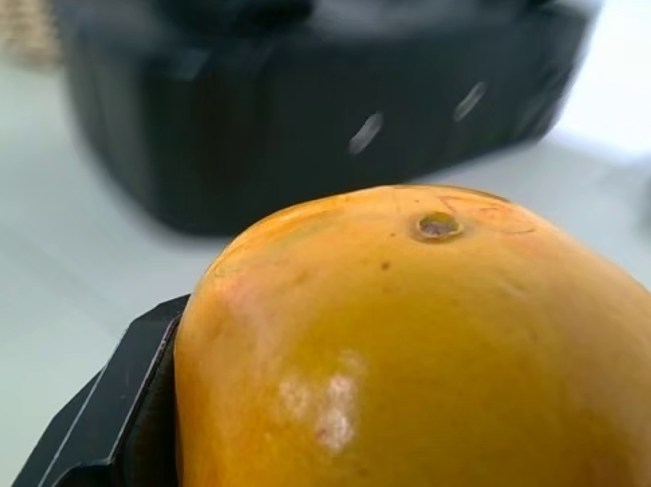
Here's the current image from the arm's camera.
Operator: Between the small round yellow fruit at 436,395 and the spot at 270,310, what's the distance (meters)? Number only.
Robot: 0.021
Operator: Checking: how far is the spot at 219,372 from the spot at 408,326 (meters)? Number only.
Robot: 0.022
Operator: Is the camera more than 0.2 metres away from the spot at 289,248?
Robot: No.
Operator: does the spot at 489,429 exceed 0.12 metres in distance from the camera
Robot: No.
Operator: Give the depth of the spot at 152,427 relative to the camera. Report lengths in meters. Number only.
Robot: 0.062
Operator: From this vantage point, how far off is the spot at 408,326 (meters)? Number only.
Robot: 0.056
